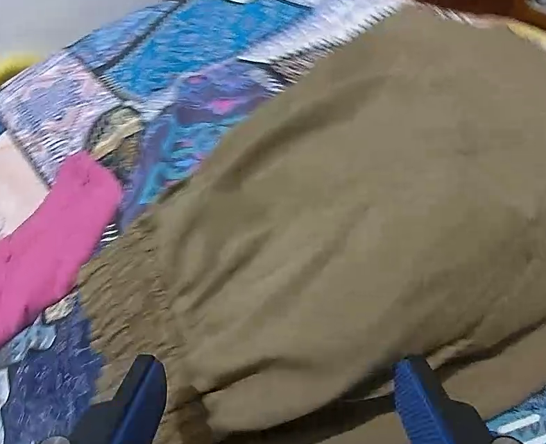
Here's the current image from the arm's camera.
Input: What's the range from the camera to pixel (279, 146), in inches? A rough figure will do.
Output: 10 inches
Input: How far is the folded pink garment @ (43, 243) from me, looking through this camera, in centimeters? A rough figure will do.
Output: 46 centimeters
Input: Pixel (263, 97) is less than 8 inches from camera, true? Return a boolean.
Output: false
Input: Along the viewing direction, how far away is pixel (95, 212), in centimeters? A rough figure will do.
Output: 43 centimeters
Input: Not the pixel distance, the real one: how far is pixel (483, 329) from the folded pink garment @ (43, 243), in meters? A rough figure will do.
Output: 0.47 meters
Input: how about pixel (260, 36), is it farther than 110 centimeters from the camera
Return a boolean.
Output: false
